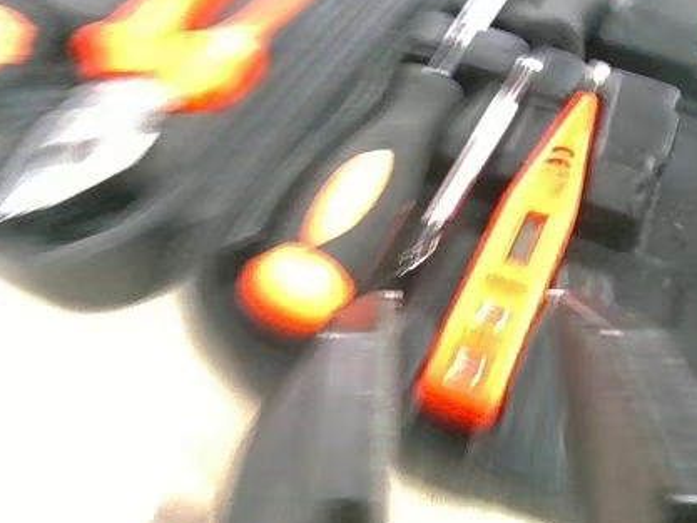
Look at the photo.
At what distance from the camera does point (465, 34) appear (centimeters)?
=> 19.9 cm
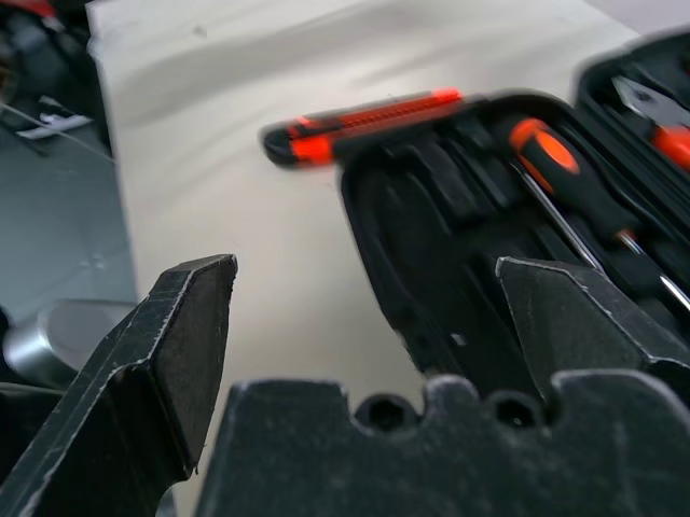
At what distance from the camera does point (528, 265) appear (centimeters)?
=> 8.9 cm
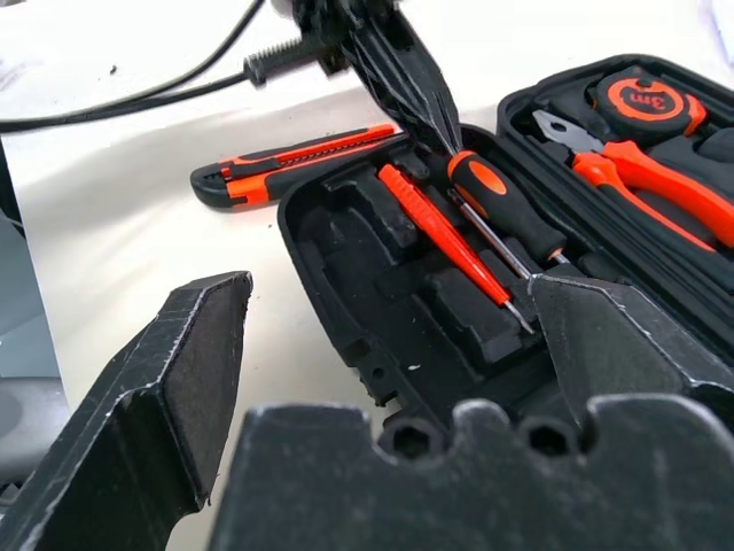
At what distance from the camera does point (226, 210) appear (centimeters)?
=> 27.9 cm
